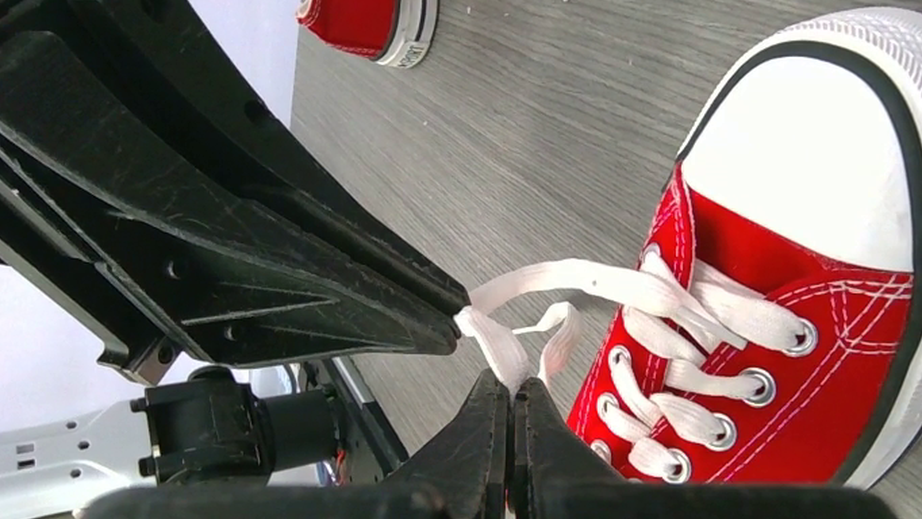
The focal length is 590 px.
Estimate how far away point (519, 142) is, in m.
0.288
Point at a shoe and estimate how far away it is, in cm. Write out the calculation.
Position in the image: (376, 25)
Opposite edges: (311, 30), (433, 30)
Apparent size = 433 - 311 = 122 px
Actual size: about 6.8 cm
Depth = focal length * actual size / apparent size = 590 * 6.8 / 122 = 32.9 cm
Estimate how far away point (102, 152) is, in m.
0.126
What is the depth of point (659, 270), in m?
0.165
